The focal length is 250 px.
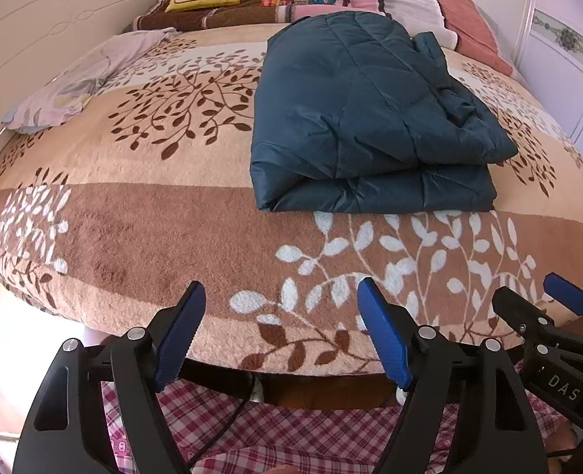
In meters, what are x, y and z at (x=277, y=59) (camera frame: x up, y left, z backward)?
(0.188, 0.014, -0.219)

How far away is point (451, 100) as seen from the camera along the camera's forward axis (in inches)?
7.46

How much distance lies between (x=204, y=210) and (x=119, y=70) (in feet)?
2.29

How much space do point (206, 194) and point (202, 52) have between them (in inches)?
21.76

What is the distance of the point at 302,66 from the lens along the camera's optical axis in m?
0.20

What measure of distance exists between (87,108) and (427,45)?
27.63 inches

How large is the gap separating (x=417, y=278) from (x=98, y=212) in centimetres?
36.1

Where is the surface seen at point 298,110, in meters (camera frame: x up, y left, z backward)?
(0.099, -0.006, -0.178)

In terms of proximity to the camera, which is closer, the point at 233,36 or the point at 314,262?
the point at 314,262

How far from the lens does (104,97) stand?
413 millimetres

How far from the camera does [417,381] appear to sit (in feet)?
0.19

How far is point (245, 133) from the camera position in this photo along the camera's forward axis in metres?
0.30

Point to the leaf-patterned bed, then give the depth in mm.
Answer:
(128, 221), 237 mm

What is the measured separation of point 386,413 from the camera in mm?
235

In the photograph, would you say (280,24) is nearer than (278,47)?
No

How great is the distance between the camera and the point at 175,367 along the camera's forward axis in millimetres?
74

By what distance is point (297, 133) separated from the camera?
17.9 centimetres

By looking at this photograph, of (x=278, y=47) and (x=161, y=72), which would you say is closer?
(x=278, y=47)
